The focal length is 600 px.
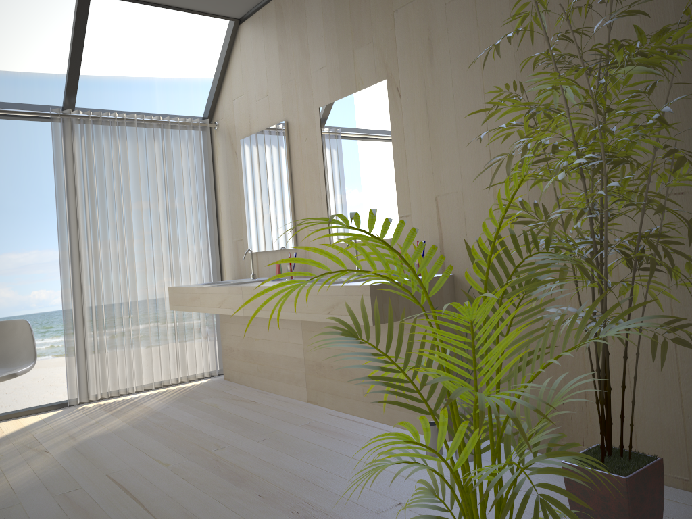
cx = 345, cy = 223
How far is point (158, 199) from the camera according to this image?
4.59 meters

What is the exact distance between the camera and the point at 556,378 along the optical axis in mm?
2485

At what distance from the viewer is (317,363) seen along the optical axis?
3.66 metres

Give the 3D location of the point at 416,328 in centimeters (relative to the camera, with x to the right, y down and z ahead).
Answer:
(35, 51, 295)

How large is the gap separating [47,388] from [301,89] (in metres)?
12.0

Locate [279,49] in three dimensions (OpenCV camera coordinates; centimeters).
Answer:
(-46, -120, 412)

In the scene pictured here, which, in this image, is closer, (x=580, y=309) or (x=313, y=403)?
(x=580, y=309)

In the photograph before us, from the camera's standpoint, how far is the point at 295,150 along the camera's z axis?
401 centimetres

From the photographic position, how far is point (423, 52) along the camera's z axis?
3026 mm

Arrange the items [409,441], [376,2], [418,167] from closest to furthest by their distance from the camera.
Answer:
[409,441] → [418,167] → [376,2]

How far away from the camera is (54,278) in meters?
13.4

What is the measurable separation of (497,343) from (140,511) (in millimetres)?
1700

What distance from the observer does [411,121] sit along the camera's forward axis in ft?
10.2

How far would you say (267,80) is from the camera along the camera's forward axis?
4.27 meters

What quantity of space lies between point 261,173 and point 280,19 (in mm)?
1071

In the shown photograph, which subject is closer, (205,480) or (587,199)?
(587,199)

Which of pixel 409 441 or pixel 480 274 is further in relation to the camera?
pixel 480 274

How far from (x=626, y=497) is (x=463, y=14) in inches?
82.9

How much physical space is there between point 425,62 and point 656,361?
173cm

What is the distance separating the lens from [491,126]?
106 inches

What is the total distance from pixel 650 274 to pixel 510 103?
1296 millimetres

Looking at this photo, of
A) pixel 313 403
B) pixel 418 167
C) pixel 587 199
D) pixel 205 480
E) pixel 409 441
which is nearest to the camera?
pixel 409 441

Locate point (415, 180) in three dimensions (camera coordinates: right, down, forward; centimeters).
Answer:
(36, -23, 310)
